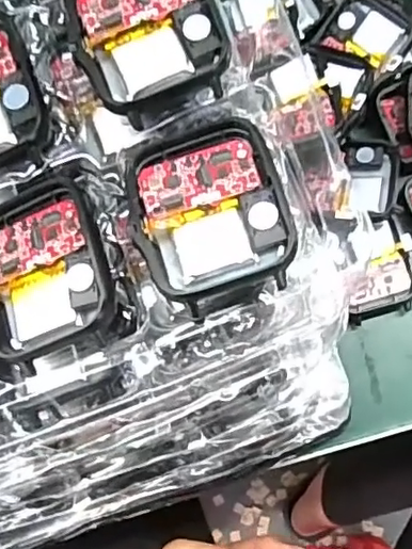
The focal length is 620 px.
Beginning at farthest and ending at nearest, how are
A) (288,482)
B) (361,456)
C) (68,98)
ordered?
(288,482) > (361,456) > (68,98)

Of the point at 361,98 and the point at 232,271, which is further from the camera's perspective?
the point at 361,98

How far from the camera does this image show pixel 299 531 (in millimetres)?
837

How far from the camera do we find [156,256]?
16.4cm

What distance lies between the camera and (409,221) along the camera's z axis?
0.28m

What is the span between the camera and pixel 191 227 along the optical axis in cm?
16.1

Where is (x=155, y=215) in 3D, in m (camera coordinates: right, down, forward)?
(-0.013, -0.015, 0.162)

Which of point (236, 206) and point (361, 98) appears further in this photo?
point (361, 98)

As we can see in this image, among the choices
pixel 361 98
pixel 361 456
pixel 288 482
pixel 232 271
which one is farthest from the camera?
pixel 288 482

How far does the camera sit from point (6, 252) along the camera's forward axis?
172mm

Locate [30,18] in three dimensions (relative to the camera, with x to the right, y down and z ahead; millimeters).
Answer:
(-50, -72, 188)

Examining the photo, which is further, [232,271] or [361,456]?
[361,456]

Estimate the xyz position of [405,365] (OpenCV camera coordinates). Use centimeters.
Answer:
(8.8, 4.0, 26.8)

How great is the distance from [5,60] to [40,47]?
0.044 ft

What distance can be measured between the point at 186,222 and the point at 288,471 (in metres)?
0.85

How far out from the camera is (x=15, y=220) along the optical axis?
0.17m

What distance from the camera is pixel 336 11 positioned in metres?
0.29

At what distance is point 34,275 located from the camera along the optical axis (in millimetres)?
169

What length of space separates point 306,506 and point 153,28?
78.4 cm

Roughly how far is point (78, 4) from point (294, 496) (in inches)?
34.13

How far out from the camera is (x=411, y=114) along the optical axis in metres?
0.28

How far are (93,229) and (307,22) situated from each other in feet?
0.60

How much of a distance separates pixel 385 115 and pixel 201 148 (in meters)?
0.15
